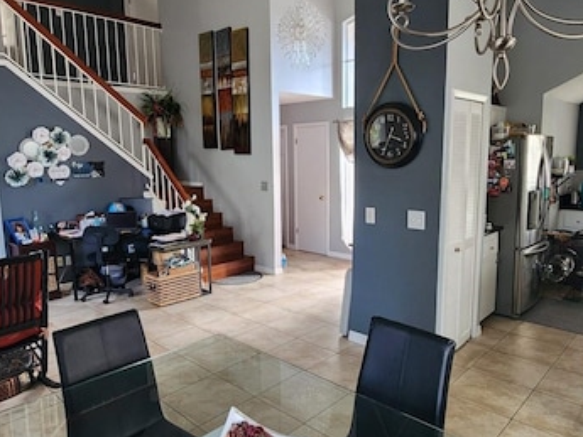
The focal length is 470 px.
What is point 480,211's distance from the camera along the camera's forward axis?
153 inches

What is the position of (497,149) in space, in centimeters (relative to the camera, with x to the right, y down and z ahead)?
(192, -64, 441)

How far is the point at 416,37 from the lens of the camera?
11.2 ft

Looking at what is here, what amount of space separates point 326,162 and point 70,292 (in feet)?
13.0

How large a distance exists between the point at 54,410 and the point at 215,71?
5318 millimetres

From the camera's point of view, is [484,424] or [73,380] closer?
[73,380]

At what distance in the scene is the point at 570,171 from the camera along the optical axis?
19.3ft

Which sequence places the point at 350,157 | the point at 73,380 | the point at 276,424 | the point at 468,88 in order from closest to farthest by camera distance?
the point at 73,380
the point at 276,424
the point at 468,88
the point at 350,157

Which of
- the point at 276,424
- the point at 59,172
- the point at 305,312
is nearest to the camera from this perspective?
the point at 276,424

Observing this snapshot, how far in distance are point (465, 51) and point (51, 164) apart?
4.64 meters

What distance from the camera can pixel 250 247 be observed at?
6.55 meters

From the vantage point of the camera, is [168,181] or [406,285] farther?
[168,181]

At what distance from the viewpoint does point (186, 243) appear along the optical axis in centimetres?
528

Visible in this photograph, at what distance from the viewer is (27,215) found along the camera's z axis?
546 centimetres

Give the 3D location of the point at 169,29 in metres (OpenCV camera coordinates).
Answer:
(-1.83, -2.84, 7.15)

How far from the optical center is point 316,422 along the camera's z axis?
2.45 m

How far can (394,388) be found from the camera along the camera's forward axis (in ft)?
6.62

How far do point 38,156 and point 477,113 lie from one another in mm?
4672

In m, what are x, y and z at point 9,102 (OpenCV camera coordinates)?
(-3.08, -1.27, 5.20)

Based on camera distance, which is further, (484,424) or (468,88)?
(468,88)

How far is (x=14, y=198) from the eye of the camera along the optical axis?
5.35m

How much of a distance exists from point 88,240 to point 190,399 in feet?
9.70

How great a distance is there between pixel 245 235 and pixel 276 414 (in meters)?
4.25
